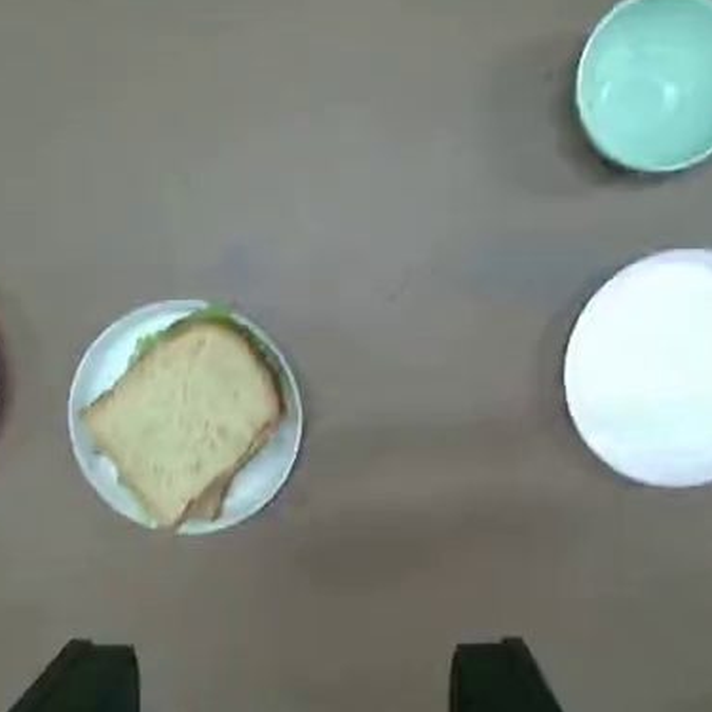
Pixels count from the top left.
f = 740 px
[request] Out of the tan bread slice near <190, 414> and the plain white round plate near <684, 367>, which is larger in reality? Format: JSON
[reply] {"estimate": "plain white round plate"}
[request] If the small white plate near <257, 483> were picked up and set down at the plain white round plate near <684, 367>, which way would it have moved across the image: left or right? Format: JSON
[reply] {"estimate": "right"}
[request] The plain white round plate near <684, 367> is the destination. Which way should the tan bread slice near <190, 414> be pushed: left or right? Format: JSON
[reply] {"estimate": "right"}
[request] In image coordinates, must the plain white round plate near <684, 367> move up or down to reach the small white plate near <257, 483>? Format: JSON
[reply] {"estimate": "down"}
